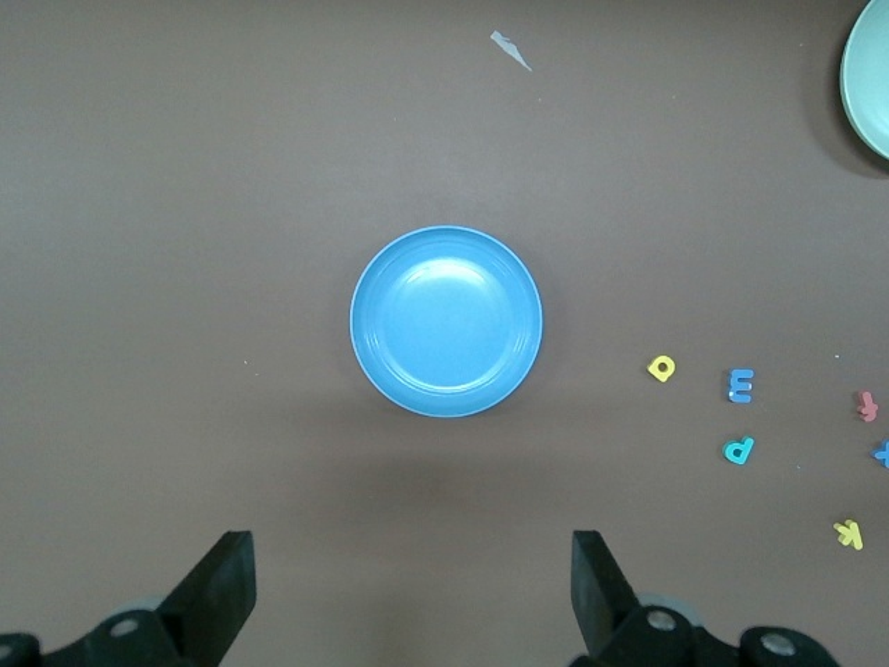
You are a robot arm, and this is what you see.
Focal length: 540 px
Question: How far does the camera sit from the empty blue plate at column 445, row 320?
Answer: 57.1 cm

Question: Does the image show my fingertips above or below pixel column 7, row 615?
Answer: above

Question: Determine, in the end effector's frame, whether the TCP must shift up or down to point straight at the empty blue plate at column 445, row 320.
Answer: up

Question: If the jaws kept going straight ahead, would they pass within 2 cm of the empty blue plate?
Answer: no

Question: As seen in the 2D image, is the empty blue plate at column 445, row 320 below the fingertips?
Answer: no

